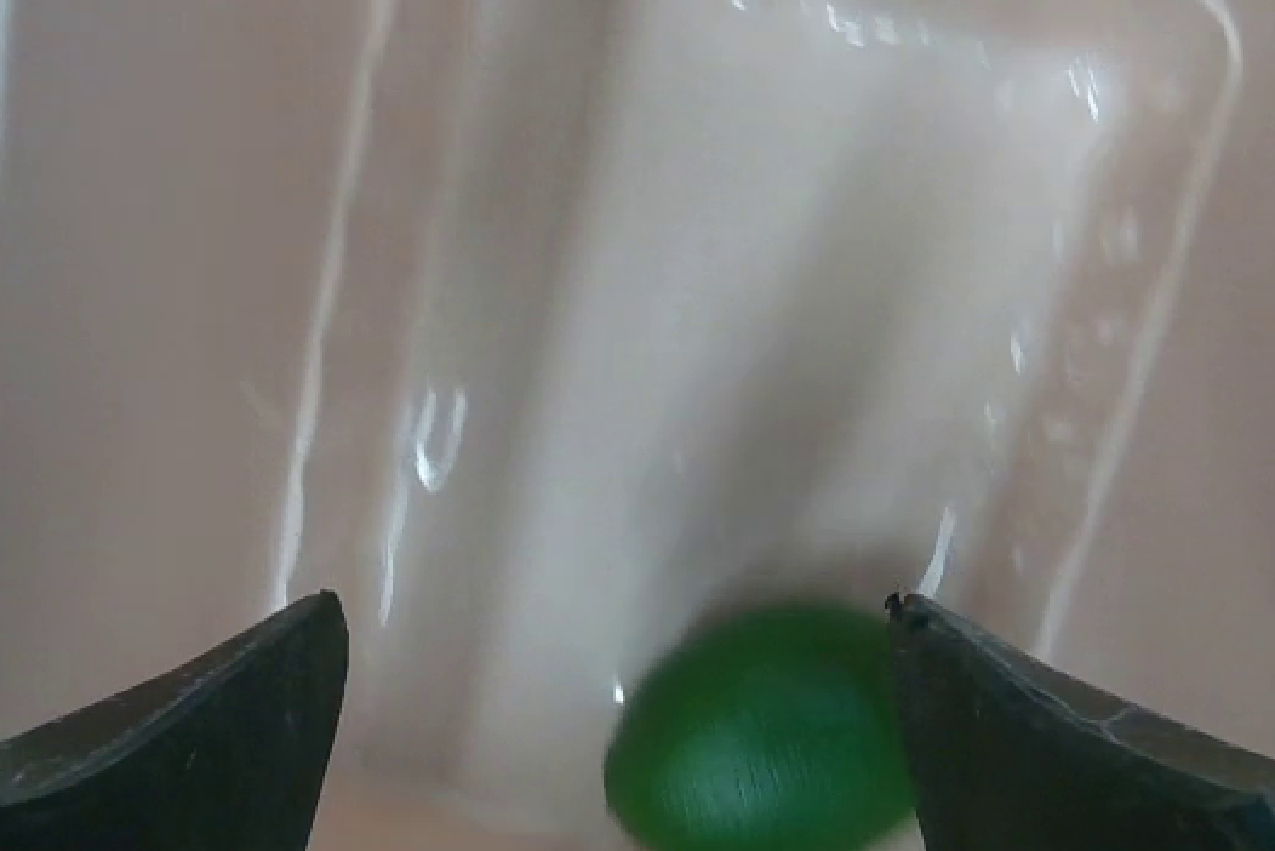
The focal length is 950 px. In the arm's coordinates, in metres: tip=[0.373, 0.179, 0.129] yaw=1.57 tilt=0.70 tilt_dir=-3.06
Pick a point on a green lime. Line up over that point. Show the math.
Green lime: pixel (755, 757)
Spot straight below the gripper: (642, 481)
Error right in the picture ≈ 0.028 m
Error up in the picture ≈ -0.050 m
Picture right, in the arm's axes = (cos(yaw), sin(yaw)) = (cos(1.57), sin(1.57)) = (0.001, 1.000)
Picture up, in the arm's axes = (-sin(yaw), cos(yaw)) = (-1.000, 0.001)
Move = error right * picture right + error up * picture up = 0.028 * (0.001, 1.000) + (-0.050) * (-1.000, 0.001) = (0.050, 0.028) m
New position = tip + move = (0.373, 0.179) + (0.050, 0.028) = (0.423, 0.207) m
Length of the move = sqrt(0.050^2 + 0.028^2) = 0.057 m
Lined up before moving (within 0.02 m)? 0.057 >= 0.02, so no
